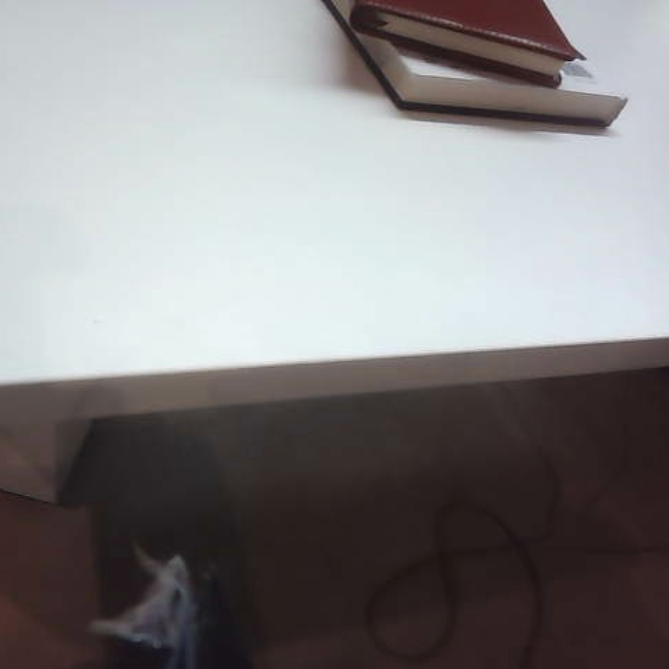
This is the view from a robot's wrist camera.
> Euclidean distance, fingertips → the maroon cover at (x=524, y=24)? A rough figure will do.
447mm
